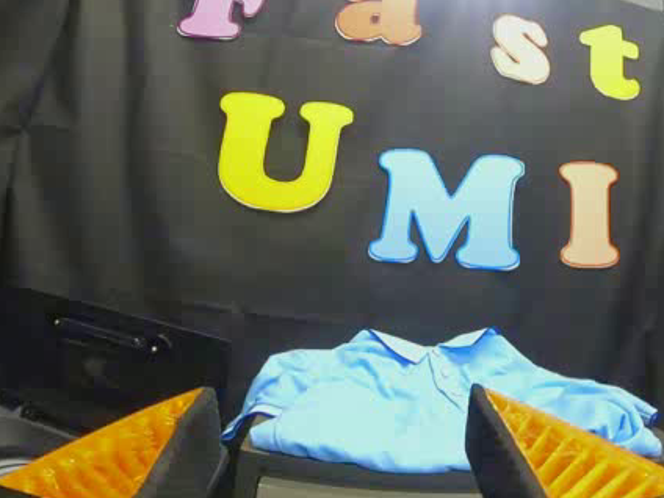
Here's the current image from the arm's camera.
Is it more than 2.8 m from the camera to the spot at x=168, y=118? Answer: no
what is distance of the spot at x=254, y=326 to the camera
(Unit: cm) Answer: 119.0 cm
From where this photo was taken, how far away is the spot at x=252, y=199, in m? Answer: 1.209 m
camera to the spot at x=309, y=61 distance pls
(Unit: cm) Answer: 121.4 cm
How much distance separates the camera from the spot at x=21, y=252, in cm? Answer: 104.9 cm
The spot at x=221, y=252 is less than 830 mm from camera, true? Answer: no
